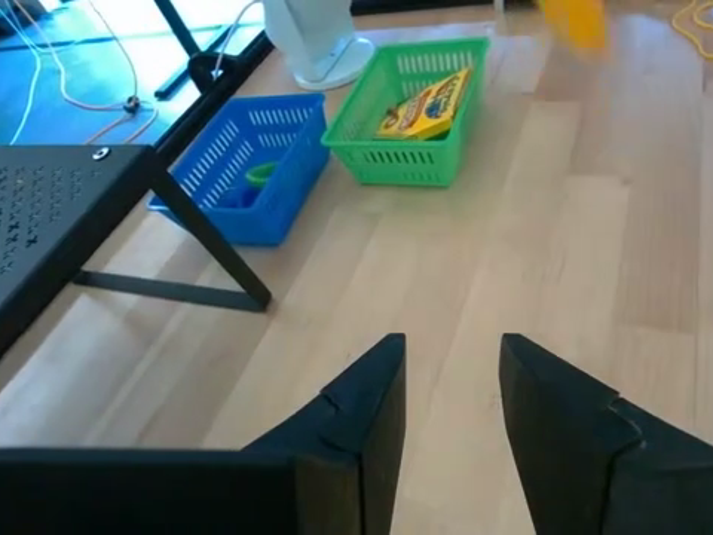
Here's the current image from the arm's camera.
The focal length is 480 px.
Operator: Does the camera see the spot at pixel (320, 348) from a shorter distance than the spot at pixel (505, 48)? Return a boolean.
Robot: True
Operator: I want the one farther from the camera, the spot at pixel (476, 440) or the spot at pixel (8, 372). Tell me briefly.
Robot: I think the spot at pixel (8, 372).
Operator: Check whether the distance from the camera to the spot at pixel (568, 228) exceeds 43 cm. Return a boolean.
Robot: False
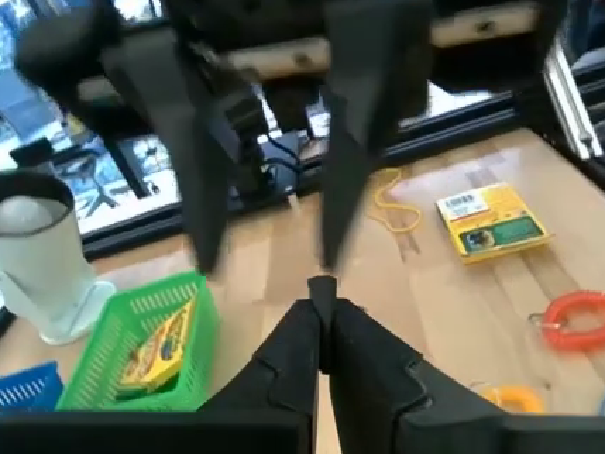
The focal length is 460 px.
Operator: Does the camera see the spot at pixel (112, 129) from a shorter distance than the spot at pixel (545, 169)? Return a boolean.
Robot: True
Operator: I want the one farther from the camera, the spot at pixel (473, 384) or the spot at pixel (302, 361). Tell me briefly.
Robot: I think the spot at pixel (473, 384).
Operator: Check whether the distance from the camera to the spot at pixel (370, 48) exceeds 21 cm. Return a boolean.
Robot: False
